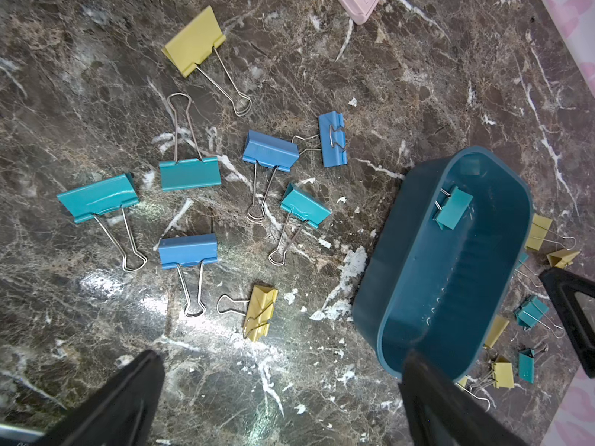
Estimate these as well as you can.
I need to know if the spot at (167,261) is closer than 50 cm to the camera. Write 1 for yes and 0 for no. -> 1
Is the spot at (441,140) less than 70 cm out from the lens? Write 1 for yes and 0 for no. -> 1
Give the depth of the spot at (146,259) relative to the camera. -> Approx. 22.4 cm
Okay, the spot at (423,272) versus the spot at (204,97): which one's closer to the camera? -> The spot at (204,97)
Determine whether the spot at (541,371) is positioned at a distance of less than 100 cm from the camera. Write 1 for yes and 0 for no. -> 1
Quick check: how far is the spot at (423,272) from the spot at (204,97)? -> Approx. 33.4 cm
